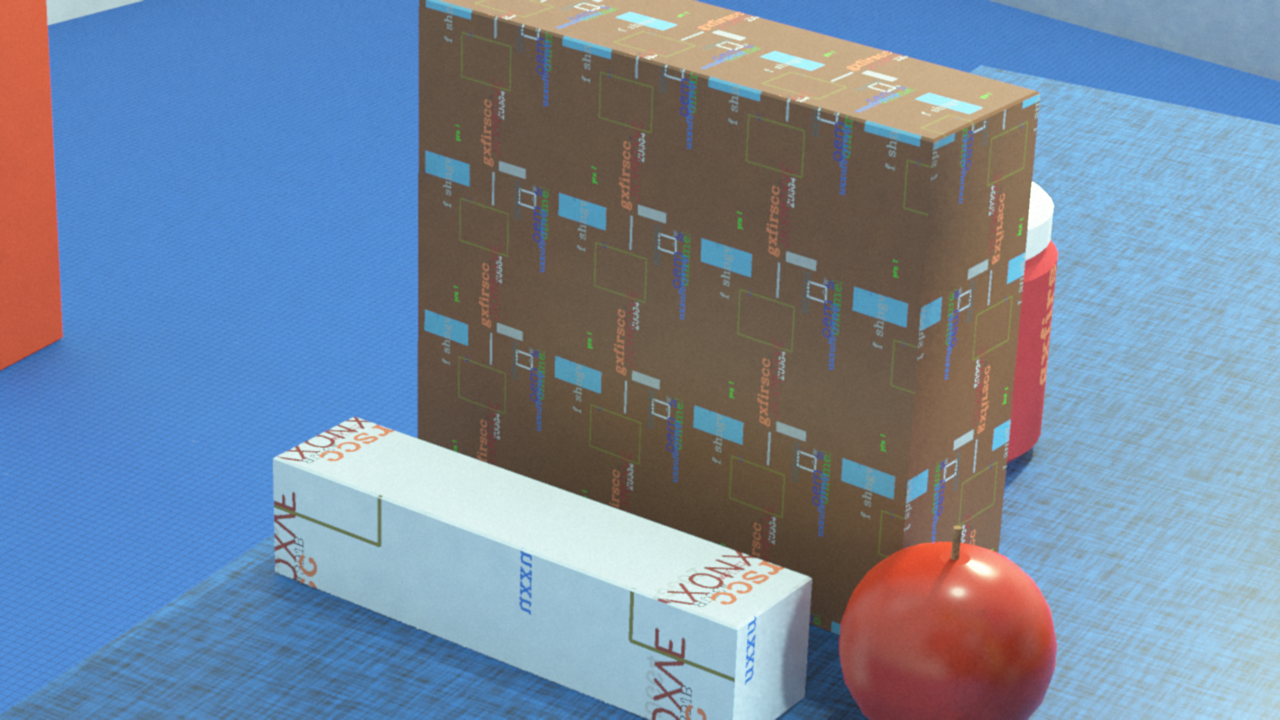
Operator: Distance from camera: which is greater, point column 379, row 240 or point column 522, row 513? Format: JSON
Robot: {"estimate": "point column 379, row 240"}
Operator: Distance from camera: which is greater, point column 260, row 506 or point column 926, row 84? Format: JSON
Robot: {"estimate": "point column 260, row 506"}
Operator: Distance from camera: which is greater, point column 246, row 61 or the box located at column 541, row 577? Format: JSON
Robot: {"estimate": "point column 246, row 61"}
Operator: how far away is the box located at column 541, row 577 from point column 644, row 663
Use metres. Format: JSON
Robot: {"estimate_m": 0.043}
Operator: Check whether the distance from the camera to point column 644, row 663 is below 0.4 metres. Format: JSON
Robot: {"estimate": false}
